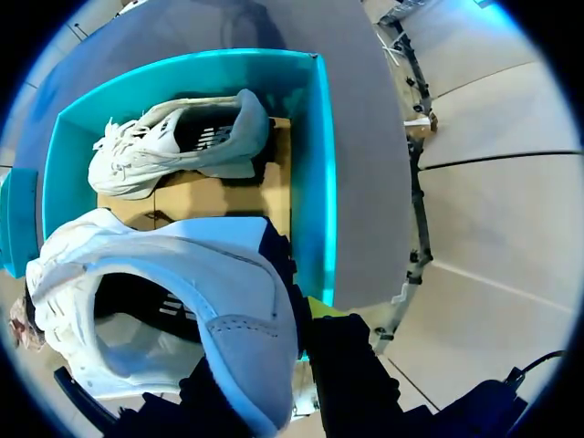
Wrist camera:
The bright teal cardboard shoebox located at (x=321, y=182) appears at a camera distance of 15.3 centimeters.
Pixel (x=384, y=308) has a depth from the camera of 122.5 centimeters.
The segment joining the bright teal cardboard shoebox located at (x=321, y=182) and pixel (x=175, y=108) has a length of 17.3 centimeters.
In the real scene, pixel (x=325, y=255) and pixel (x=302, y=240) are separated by 7.2 centimeters, point to point.
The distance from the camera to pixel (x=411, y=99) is 117.0 centimeters.
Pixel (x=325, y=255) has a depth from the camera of 15.0 centimeters.
